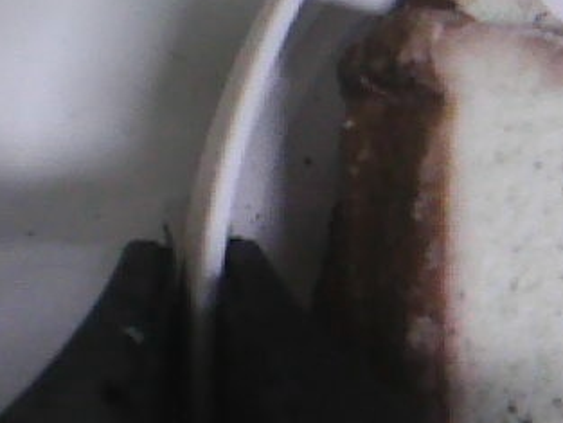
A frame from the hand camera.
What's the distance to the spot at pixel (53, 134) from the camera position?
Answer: About 14.3 centimeters.
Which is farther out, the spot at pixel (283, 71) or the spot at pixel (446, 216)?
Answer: The spot at pixel (283, 71).
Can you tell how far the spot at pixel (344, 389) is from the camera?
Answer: About 8.5 centimeters.
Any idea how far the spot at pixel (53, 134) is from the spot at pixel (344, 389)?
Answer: About 7.8 centimeters.
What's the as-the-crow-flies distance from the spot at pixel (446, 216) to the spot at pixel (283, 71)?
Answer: About 4.1 centimeters.
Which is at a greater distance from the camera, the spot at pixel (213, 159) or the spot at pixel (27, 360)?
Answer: The spot at pixel (27, 360).
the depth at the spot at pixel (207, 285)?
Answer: About 11.2 centimeters.
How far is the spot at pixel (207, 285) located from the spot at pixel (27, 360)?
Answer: About 4.2 centimeters.
